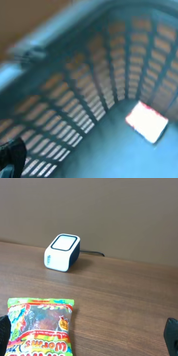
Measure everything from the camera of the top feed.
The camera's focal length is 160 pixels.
Would the gripper still be short of the red-and-white packet near x=147, y=121 after advancing 100 mm in the direction it points?
1: Yes
2: No
-> 1
Side of the red-and-white packet near x=147, y=121 with respect to the end effector: left or right?
1: right
2: left
-> 1
